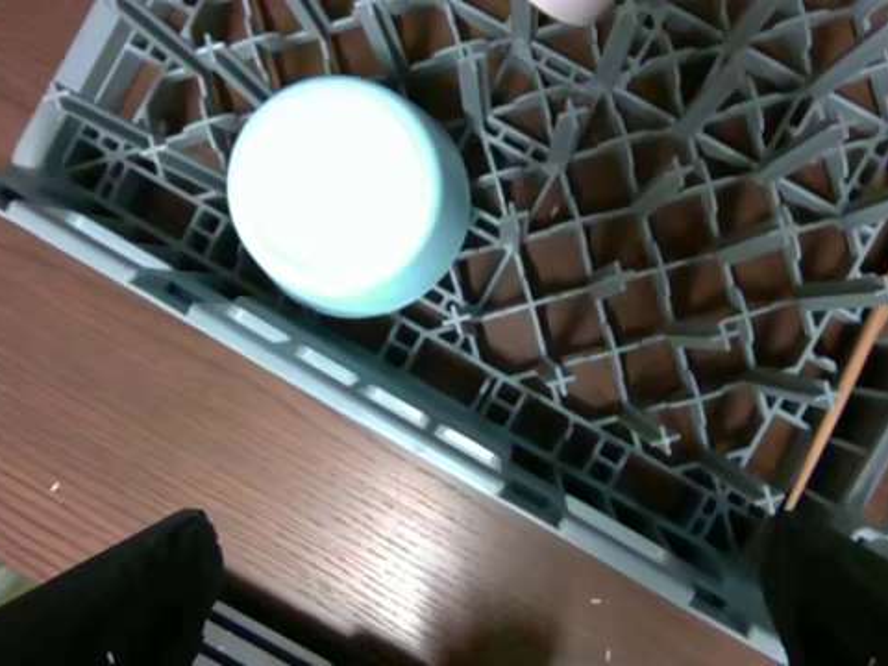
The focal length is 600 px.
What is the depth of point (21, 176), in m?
0.316
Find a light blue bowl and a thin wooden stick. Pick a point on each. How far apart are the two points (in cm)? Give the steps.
Light blue bowl: at (352, 193), depth ≈ 26.6 cm
Thin wooden stick: at (851, 370), depth ≈ 33.1 cm
Offset in the image plane ≈ 27.5 cm
Depth offset = 33.1 - 26.6 = 6.5 cm
Distance = sqrt(offset in the image plane^2 + depth offset^2) = sqrt(27.5^2 + 6.5^2) = 28.3 cm
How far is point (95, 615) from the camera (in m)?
0.069
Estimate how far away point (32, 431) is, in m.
0.370
